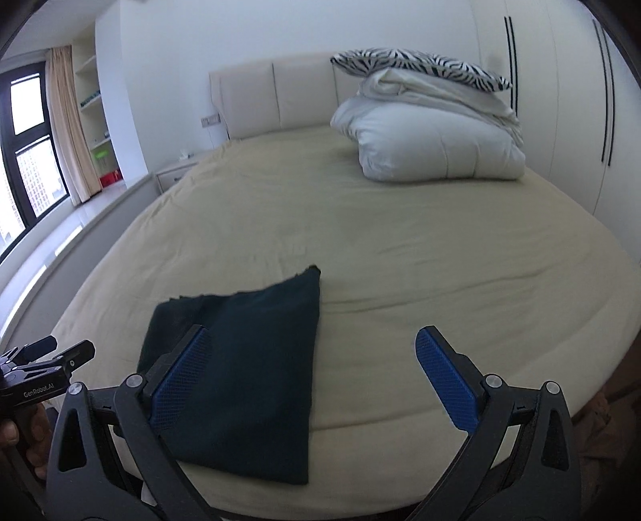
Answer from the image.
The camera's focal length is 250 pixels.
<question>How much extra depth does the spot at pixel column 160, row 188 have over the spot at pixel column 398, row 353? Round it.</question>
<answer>58 inches</answer>
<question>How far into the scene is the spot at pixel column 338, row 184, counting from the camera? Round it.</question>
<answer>31 inches</answer>
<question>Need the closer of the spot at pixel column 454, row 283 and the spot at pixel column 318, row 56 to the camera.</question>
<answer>The spot at pixel column 454, row 283</answer>
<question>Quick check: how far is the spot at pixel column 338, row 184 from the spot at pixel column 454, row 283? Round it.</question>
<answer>20 inches</answer>
